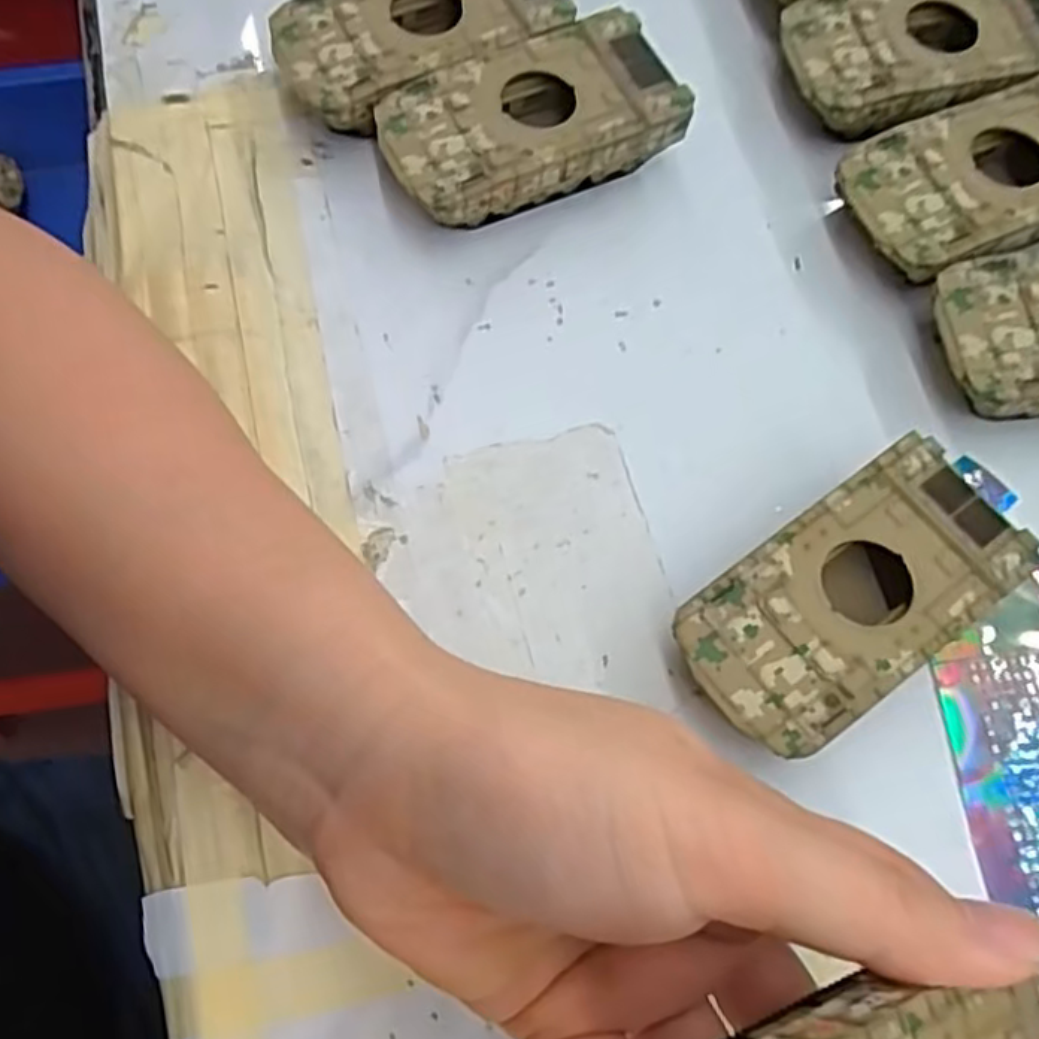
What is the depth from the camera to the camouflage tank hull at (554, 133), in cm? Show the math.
Opposite edges: (391, 173), (672, 72)
Physical span parallel to the image plane ≈ 10.1 cm
Span in pixels = √((672 - 391)² + (173 - 72)²) = 299 px
Focal length ≈ 870 px
Depth = focal length · physical span / span in pixels = 870 · 10.1 / 299 = 29.4 cm
